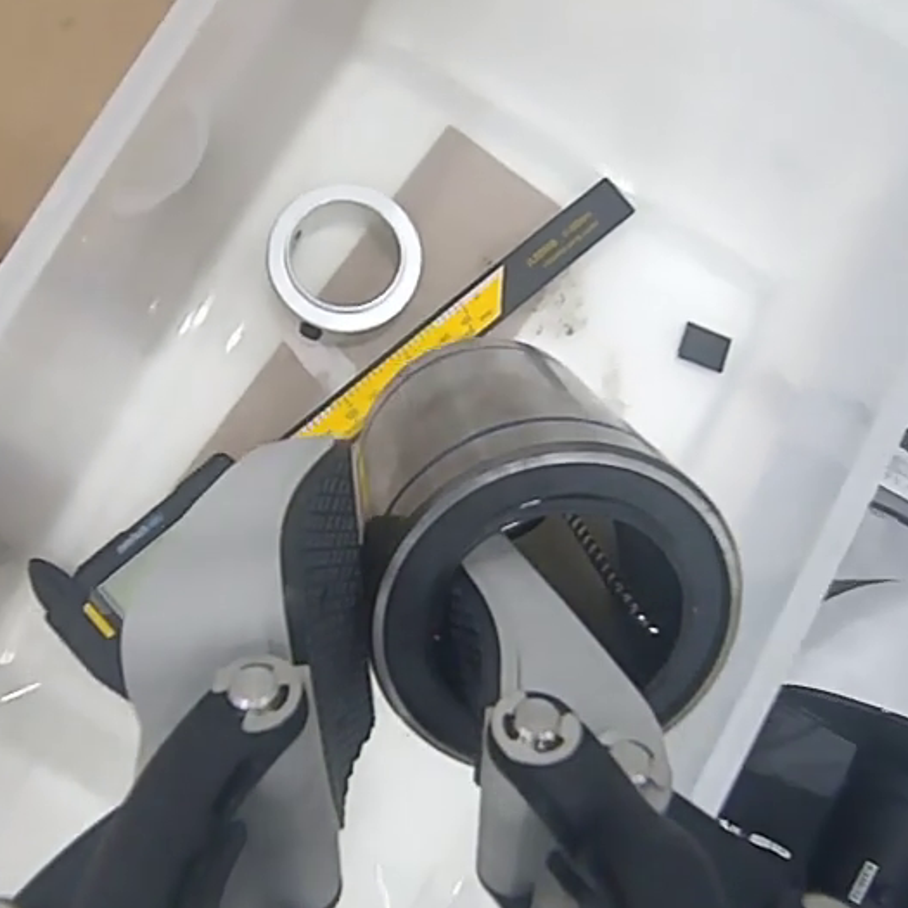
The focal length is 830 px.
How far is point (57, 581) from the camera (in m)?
0.253
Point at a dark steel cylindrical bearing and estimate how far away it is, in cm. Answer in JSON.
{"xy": [486, 438], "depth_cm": 12.5}
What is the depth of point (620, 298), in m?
0.288
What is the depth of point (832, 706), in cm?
70.6
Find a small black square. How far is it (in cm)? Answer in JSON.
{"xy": [709, 350], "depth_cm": 28.8}
